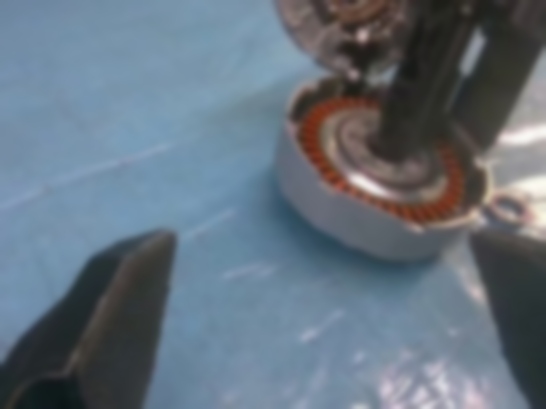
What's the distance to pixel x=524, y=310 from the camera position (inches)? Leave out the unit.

3.2

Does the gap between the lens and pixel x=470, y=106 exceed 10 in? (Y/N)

N

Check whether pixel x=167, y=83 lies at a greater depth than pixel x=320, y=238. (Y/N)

Y

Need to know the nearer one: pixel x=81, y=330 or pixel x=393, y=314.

pixel x=81, y=330

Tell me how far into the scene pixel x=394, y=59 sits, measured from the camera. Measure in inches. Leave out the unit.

7.7

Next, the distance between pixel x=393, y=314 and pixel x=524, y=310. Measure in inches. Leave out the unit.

3.8

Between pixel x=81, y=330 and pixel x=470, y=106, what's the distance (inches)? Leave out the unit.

7.3

